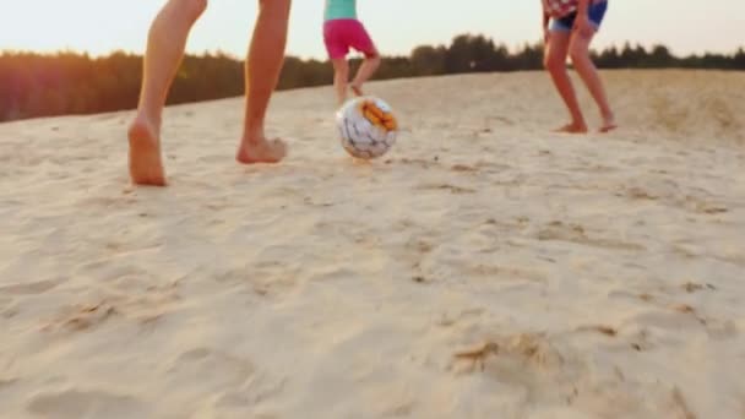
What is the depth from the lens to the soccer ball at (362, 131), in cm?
418.0
